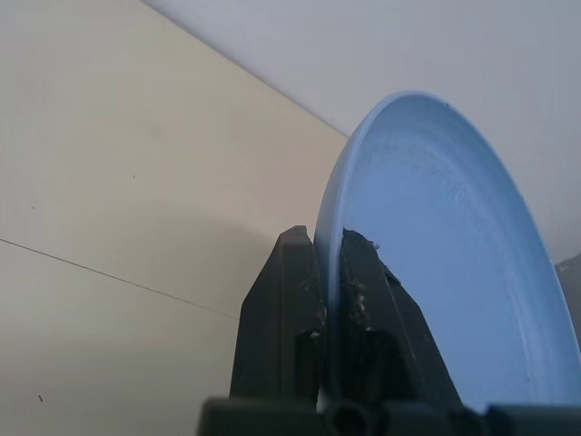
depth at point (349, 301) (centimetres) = 7
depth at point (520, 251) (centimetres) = 21
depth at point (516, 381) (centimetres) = 18
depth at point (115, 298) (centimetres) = 23
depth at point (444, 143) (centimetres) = 18
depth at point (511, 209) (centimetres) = 21
